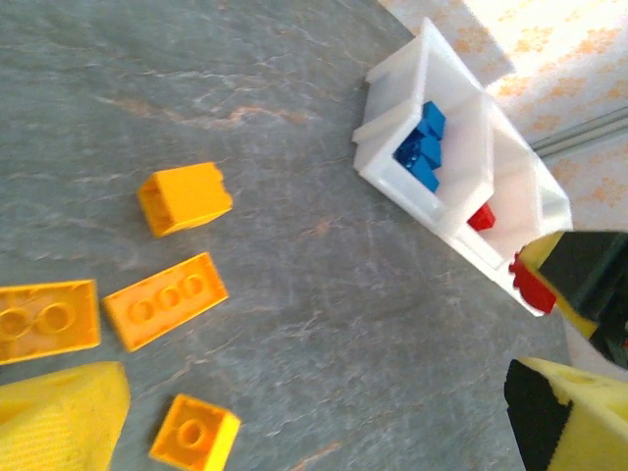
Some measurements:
The image puts the tray at a depth of 0.345 m.
Edge to edge, the orange bricks span 0.032 m.
Based on the photo, the length of the orange bricks is estimated at 0.064 m.
As the crow flies, the orange bricks at [164, 299] to the tray at [388, 173] is 0.219 m.
The distance between the camera and the orange bricks comes out to 0.219 m.
